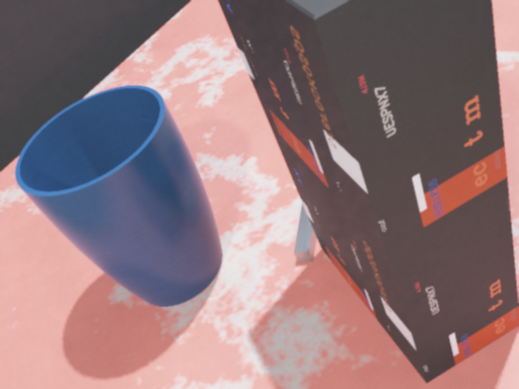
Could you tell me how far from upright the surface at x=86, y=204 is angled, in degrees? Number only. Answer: 1
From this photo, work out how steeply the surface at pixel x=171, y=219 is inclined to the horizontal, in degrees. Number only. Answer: 86
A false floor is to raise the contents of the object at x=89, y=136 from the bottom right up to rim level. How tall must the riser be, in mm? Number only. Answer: 123
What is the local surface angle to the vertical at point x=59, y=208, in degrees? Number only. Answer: 1
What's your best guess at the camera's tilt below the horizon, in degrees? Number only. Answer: 40
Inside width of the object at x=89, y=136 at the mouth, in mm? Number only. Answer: 91
